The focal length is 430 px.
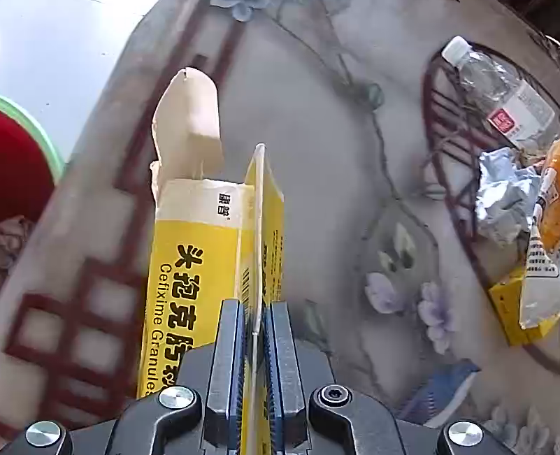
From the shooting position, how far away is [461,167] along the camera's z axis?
1.199ft

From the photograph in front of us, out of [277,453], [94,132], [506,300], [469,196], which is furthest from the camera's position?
[469,196]

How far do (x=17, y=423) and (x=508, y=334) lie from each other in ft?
1.148

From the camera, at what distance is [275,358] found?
9.4 centimetres

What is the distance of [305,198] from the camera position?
0.918 ft

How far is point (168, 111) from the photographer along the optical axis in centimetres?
14.3

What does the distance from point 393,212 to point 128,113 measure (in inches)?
7.76

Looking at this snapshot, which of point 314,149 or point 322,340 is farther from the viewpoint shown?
point 314,149

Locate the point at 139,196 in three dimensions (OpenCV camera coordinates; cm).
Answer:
(-7.9, -1.7, 23.3)

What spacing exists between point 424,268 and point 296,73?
17.7 cm

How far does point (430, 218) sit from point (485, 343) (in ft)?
0.364

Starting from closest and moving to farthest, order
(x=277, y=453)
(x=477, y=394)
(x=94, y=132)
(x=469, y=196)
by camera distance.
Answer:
1. (x=277, y=453)
2. (x=94, y=132)
3. (x=477, y=394)
4. (x=469, y=196)

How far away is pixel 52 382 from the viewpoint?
180mm

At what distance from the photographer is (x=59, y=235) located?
21.1cm

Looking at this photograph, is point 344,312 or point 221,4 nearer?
point 344,312

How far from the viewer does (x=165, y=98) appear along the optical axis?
5.64 inches

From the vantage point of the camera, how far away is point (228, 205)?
0.444ft

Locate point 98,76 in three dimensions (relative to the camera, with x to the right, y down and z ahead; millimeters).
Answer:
(-502, -416, 1063)

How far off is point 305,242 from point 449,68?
298mm

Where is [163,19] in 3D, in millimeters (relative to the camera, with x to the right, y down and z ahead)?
(-89, -160, 295)

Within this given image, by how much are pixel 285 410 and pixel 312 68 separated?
0.989 feet

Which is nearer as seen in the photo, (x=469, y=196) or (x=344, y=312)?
(x=344, y=312)

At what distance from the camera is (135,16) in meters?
1.188
